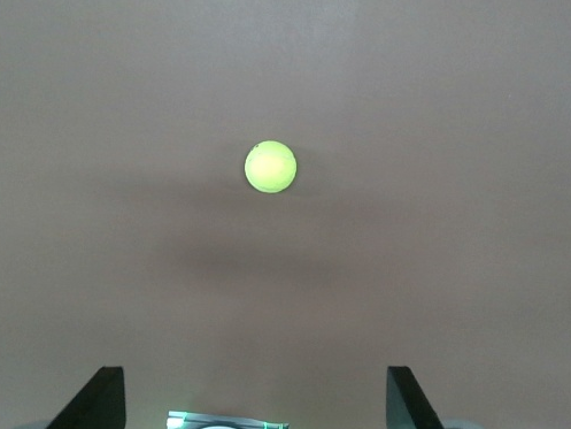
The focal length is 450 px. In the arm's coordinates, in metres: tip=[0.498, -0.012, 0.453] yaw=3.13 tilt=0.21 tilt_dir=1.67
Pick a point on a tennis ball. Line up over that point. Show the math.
Tennis ball: at (270, 160)
Where the gripper would land: (268, 158)
Error right in the image ≈ 0.002 m
Error up in the image ≈ -0.002 m
Image right, in the arm's axes = (cos(yaw), sin(yaw)) = (cos(3.13), sin(3.13)) = (-1.000, 0.012)
Image up, in the arm's axes = (-sin(yaw), cos(yaw)) = (-0.012, -1.000)
Move = error right · image right + error up · image up = 0.002 · (-1.000, 0.012) + (-0.002) · (-0.012, -1.000) = (-0.002, 0.002) m
New position = tip + move = (0.498, -0.012) + (-0.002, 0.002) = (0.496, -0.010) m
Length of the move = √((-0.002)² + 0.002²) = 0.003 m
Lined up before moving (within 0.02 m)? 0.003 < 0.02, so yes
